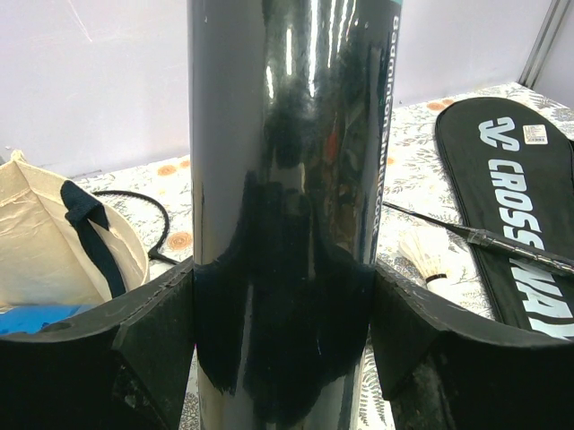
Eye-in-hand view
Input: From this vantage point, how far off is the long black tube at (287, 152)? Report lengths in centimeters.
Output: 8.9
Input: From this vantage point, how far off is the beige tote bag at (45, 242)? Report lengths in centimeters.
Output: 31.1
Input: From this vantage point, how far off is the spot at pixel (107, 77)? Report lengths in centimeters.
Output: 58.5
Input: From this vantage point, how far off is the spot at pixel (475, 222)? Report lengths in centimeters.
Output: 51.9
